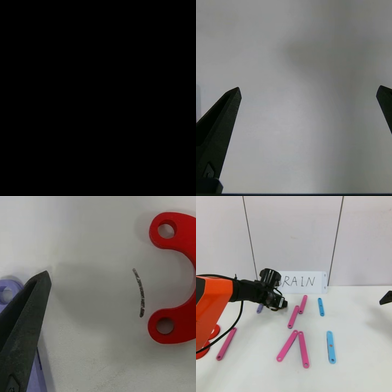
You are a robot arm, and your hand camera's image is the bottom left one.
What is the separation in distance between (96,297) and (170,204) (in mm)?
66

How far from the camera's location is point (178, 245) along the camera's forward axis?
11.7 cm

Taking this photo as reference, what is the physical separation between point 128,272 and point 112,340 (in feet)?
0.130

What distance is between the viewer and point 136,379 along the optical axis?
12.9 cm

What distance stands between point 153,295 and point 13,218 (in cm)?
9.2

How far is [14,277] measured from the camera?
0.458ft

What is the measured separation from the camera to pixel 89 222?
0.132 meters

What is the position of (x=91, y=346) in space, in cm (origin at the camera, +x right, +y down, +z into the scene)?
(-0.3, 2.9, 13.3)

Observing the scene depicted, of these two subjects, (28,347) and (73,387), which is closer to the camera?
(28,347)

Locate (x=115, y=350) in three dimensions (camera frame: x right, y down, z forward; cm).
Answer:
(1.0, 3.2, 13.0)

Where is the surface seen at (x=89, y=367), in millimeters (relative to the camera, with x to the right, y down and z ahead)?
(-4, 42, 133)

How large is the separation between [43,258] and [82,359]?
0.062m

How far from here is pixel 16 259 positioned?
0.457 feet

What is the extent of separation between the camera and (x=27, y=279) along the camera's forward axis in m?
0.138

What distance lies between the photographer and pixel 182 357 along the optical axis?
0.124 metres

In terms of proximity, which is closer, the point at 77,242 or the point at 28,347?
the point at 28,347

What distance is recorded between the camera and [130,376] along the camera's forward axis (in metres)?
0.129

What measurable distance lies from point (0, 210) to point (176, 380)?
0.140 m

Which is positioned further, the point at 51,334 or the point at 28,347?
the point at 51,334

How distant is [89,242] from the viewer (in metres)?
0.132

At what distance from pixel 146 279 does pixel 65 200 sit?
0.065 m
